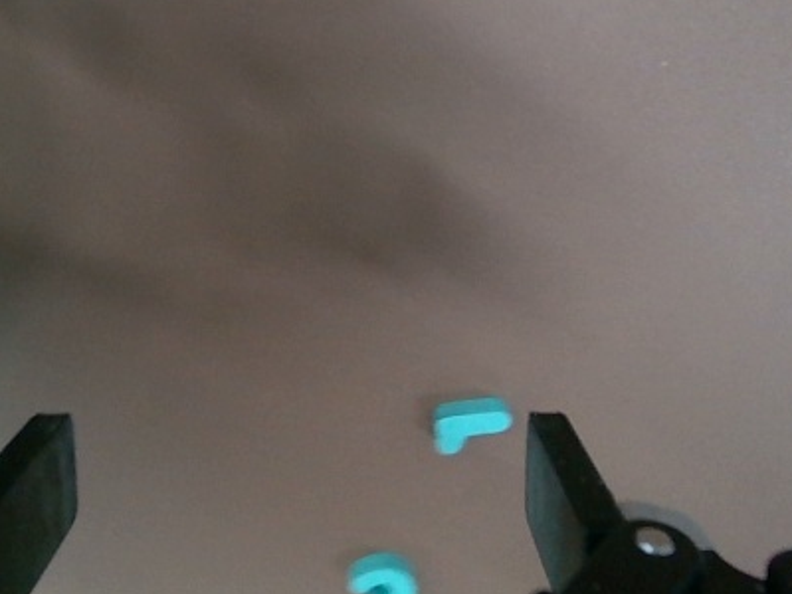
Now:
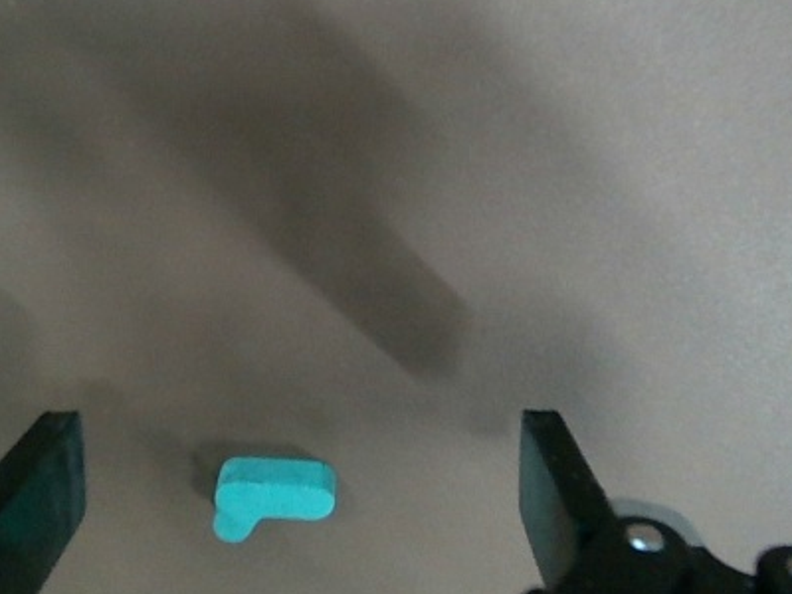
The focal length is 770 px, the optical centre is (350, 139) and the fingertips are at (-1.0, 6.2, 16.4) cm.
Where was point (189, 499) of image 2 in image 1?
[415, 433]
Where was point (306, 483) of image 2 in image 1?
[490, 410]
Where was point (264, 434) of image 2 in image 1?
[458, 385]
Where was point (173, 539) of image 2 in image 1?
[410, 459]
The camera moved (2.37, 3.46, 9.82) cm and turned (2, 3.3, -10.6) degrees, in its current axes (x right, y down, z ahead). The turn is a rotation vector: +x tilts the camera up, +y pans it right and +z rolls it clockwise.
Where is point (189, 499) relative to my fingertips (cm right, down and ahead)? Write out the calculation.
Same point in image 1: (415, 433)
Lens distortion: small
Without the rotation = (415, 433) rotated by (-2, -3.3, 10.6) degrees = (313, 467)
Shift in x = 313 - 189 = 124 px
Pixels from centre = 313 - 350 = -37 px
Depth = (focal length * move right - pixels from centre * move ahead) / shift = (770 * 2.37 - (-37) * 9.82) / 124 = (1824.9 - (-363.34)) / 124 = 2188.24 / 124 = 17.6 cm
Right of the camera = (x - centre x) * depth / focal length = (189 - 350) * 17.6 / 770 = -3.7 cm
Down from the camera = (y - centre y) * depth / focal length = (499 - 139) * 17.6 / 770 = 8.2 cm
From the fingertips = (right, down, depth) - fingertips = (-3.7, 8.2, 17.6) - (-1.0, 6.2, 16.4) = (-2.7, 2.0, 1.2) cm
If I closed now, would that point be between the fingertips? no
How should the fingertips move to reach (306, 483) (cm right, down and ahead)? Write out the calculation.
Same point in image 1: (490, 410)
Lens distortion: small
Without the rotation = (490, 410) rotated by (-2, -3.3, 10.6) degrees = (392, 456)
Shift in x = 392 - 306 = 86 px
Pixels from centre = 392 - 350 = 42 px
Depth = (focal length * move right - pixels from centre * move ahead) / shift = (770 * 2.37 - 42 * 9.82) / 86 = (1824.9 - 412.44) / 86 = 1412.46 / 86 = 16.4 cm
Right of the camera = (x - centre x) * depth / focal length = (306 - 350) * 16.4 / 770 = -0.9 cm
Down from the camera = (y - centre y) * depth / focal length = (483 - 139) * 16.4 / 770 = 7.3 cm
From the fingertips = (right, down, depth) - fingertips = (-0.9, 7.3, 16.4) - (-1.0, 6.2, 16.4) = (0.1, 1.1, 0.0) cm
If I closed now, would that point be between the fingertips? maybe
